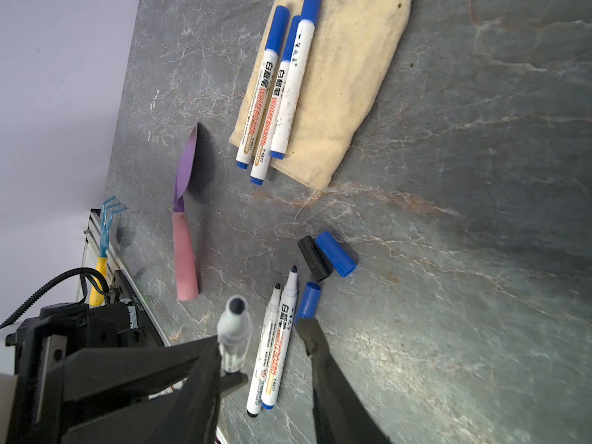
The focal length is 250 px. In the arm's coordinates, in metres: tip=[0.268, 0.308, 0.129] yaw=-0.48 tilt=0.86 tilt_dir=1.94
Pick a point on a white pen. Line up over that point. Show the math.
White pen: pixel (265, 352)
Where the gripper would land: (367, 295)
Error right in the image ≈ -0.089 m
Error up in the image ≈ -0.060 m
Image right, in the arm's axes = (cos(yaw), sin(yaw)) = (cos(-0.48), sin(-0.48)) = (0.887, -0.462)
Image up, in the arm's axes = (-sin(yaw), cos(yaw)) = (0.462, 0.887)
Move = error right × image right + error up × image up = -0.089 × (0.887, -0.462) + (-0.060) × (0.462, 0.887) = (-0.107, -0.012) m
New position = tip + move = (0.268, 0.308) + (-0.107, -0.012) = (0.161, 0.296) m
Length of the move = √((-0.107)² + (-0.012)²) = 0.108 m
Lined up before moving (within 0.02 m)? 0.108 ≥ 0.02, so no
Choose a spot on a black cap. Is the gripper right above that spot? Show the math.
Black cap: pixel (319, 264)
Where the gripper would land: (367, 295)
Error right in the image ≈ -0.033 m
Error up in the image ≈ 0.019 m
Image right, in the arm's axes = (cos(yaw), sin(yaw)) = (cos(-0.48), sin(-0.48)) = (0.887, -0.462)
Image up, in the arm's axes = (-sin(yaw), cos(yaw)) = (0.462, 0.887)
Move = error right × image right + error up × image up = -0.033 × (0.887, -0.462) + 0.019 × (0.462, 0.887) = (-0.020, 0.032) m
New position = tip + move = (0.268, 0.308) + (-0.020, 0.032) = (0.248, 0.340) m
Length of the move = √((-0.020)² + 0.032²) = 0.038 m
Lined up (within 0.02 m)? 0.038 ≥ 0.02, so no
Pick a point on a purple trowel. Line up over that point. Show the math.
Purple trowel: pixel (185, 273)
Where the gripper would land: (367, 295)
Error right in the image ≈ -0.206 m
Error up in the image ≈ -0.005 m (measured parallel to the ground, though from here the point appears above the landing spot)
Image right, in the arm's axes = (cos(yaw), sin(yaw)) = (cos(-0.48), sin(-0.48)) = (0.887, -0.462)
Image up, in the arm's axes = (-sin(yaw), cos(yaw)) = (0.462, 0.887)
Move = error right × image right + error up × image up = -0.206 × (0.887, -0.462) + (-0.005) × (0.462, 0.887) = (-0.185, 0.091) m
New position = tip + move = (0.268, 0.308) + (-0.185, 0.091) = (0.083, 0.399) m
Length of the move = √((-0.185)² + 0.091²) = 0.206 m
Lined up before moving (within 0.02 m)? 0.206 ≥ 0.02, so no
